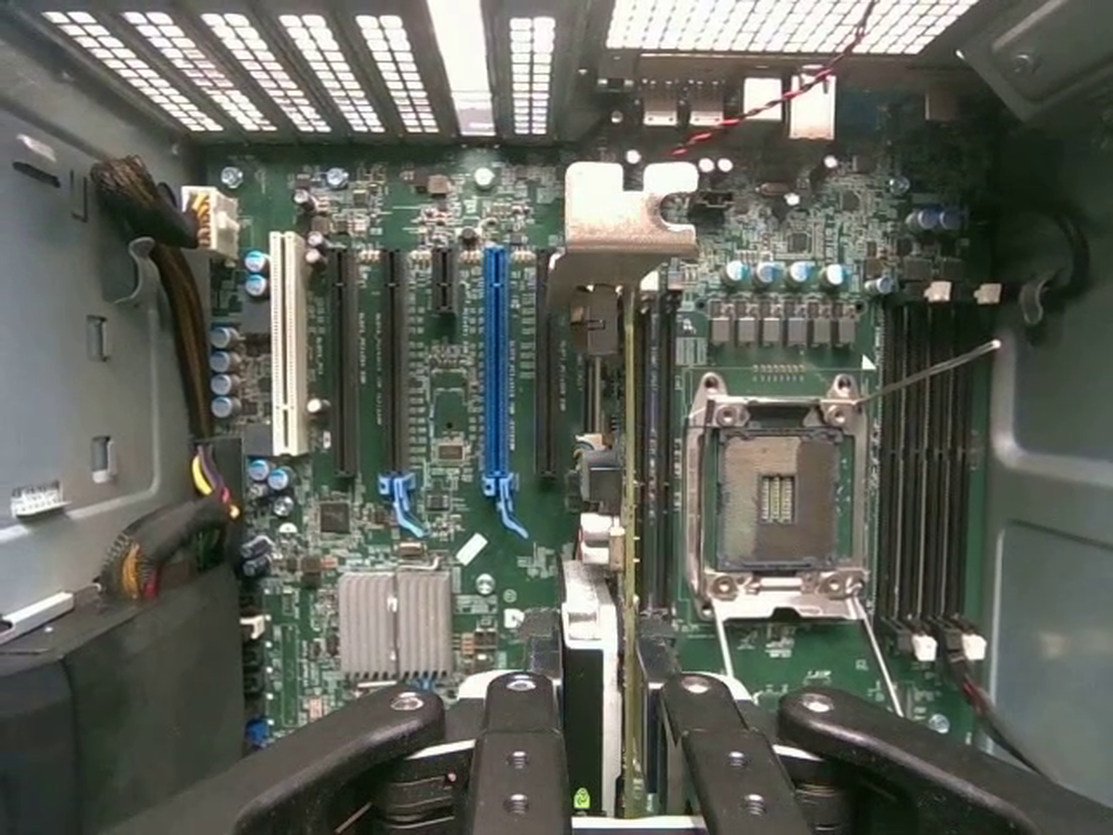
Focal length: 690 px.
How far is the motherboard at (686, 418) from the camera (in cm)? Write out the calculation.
Physical span ≈ 31.5 cm
Edges: (222, 423), (985, 415)
Span in the image = √((985 - 222)² + (423 - 415)²) = 763 px
Depth = focal length × physical span / span in the image = 690 × 31.5 / 763 = 28.5 cm
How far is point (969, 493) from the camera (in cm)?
28.3
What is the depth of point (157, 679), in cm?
20.0
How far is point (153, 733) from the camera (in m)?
0.20
